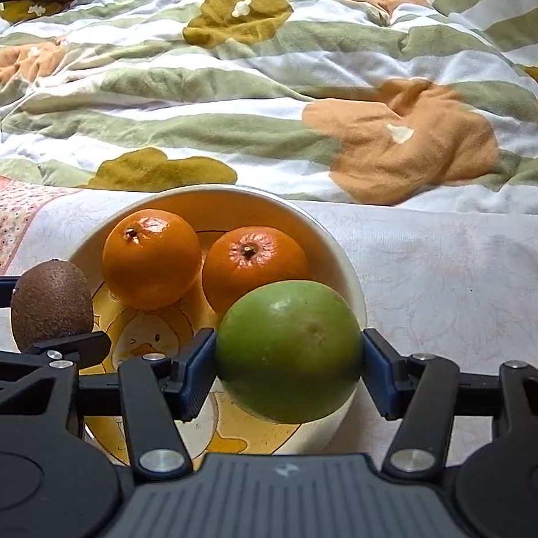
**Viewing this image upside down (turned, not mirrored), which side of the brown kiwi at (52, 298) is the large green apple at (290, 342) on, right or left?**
Left

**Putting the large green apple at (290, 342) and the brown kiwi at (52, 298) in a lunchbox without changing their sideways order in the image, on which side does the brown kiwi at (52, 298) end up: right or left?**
Left

